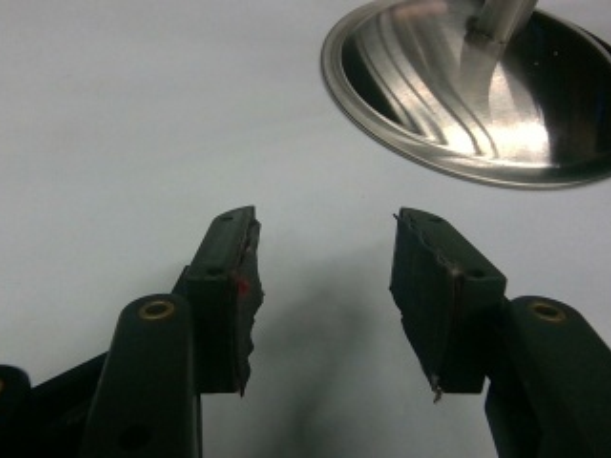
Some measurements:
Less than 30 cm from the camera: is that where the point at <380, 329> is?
Yes.
